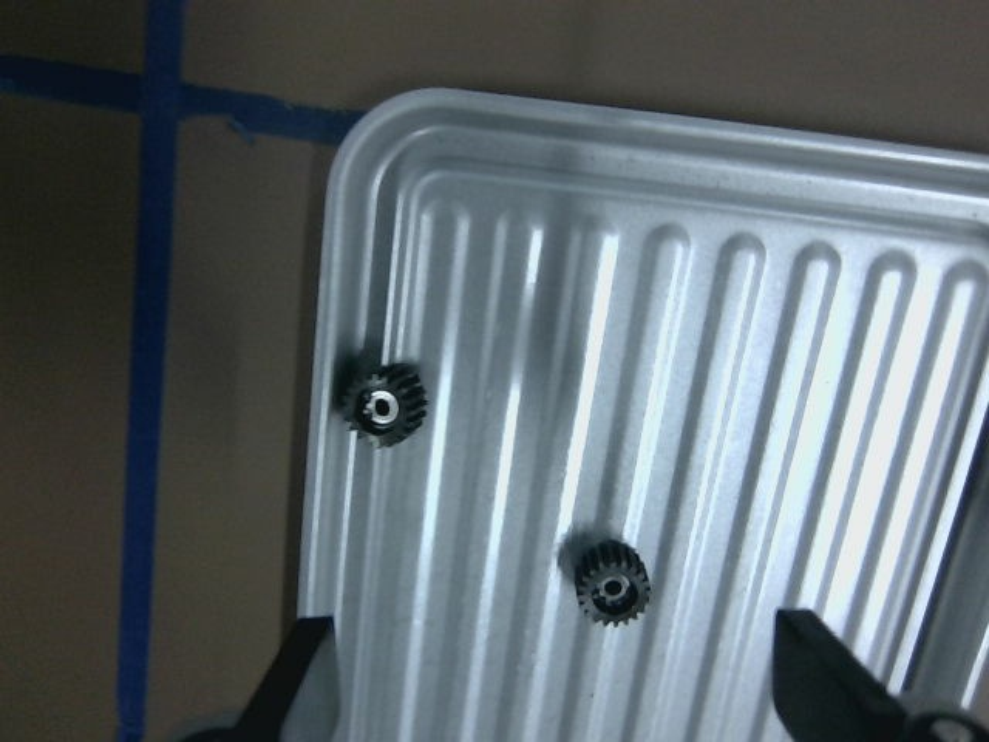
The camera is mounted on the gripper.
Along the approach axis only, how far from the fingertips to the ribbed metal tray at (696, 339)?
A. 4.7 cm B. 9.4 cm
A
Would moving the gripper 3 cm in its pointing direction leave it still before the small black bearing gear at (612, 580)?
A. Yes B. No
A
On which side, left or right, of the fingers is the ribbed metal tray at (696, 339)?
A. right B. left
A
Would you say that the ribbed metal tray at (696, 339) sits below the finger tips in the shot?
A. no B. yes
A
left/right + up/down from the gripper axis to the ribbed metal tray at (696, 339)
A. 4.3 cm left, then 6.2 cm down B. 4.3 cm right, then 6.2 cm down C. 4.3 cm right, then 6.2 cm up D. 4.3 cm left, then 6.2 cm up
C
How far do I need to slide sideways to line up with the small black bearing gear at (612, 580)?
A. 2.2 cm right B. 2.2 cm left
A
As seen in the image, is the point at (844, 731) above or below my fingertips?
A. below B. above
A
